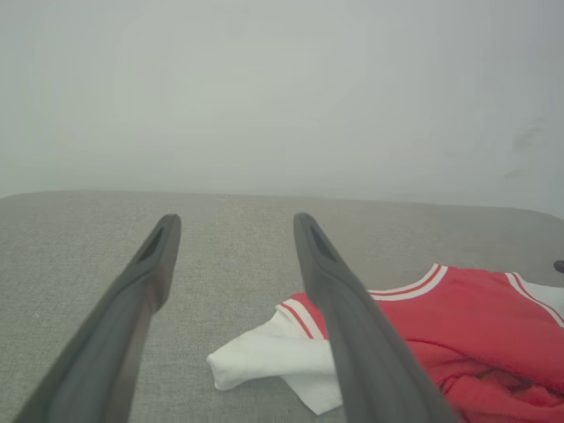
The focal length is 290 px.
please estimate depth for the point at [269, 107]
Approximately 22.6 in.
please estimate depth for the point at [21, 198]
Approximately 15.6 in.
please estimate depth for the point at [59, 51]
Approximately 17.5 in.
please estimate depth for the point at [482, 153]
Approximately 28.9 in.
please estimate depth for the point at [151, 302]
Approximately 2.9 in.
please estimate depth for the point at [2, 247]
Approximately 11.3 in.
